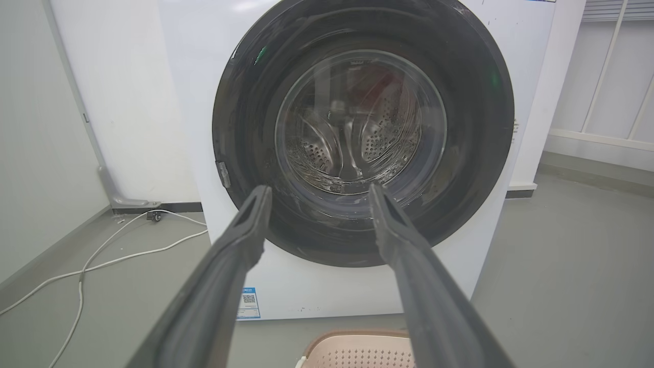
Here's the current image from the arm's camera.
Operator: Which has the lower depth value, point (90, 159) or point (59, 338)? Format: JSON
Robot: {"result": "point (59, 338)"}
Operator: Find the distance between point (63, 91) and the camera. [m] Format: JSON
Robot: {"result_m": 0.872}
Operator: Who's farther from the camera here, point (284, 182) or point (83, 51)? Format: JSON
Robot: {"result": "point (83, 51)"}
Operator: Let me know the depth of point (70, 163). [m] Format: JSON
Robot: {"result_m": 0.911}
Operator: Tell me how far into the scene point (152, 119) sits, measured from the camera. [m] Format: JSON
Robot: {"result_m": 0.993}
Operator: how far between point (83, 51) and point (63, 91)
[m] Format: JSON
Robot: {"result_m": 0.163}
